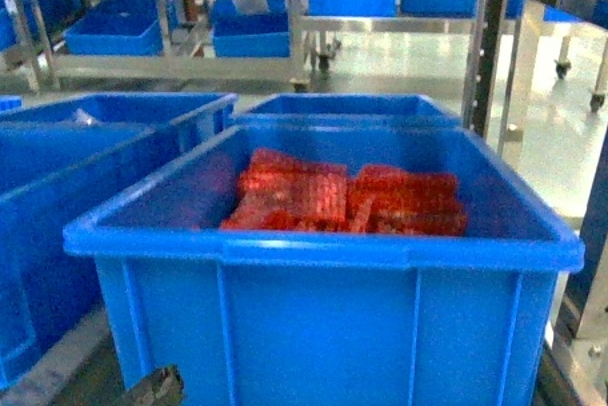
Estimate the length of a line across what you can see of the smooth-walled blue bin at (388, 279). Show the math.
Actual size ≈ 31.4 cm
Opposite edges: (99, 276), (555, 282)
Size in pixels = √((555 − 99)² + (282 − 276)²) = 456 px
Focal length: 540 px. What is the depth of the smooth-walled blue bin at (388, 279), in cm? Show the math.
Distance from the camera = focal length × actual size / size in pixels = 540 × 31.4 / 456 = 37.2 cm
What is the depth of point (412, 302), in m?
0.36
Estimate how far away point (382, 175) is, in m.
0.71
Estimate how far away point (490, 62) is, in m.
0.98
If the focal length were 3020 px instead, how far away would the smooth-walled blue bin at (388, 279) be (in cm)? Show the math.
Distance from the camera = focal length × actual size / size in pixels = 3020 × 31.4 / 456 = 208.0 cm
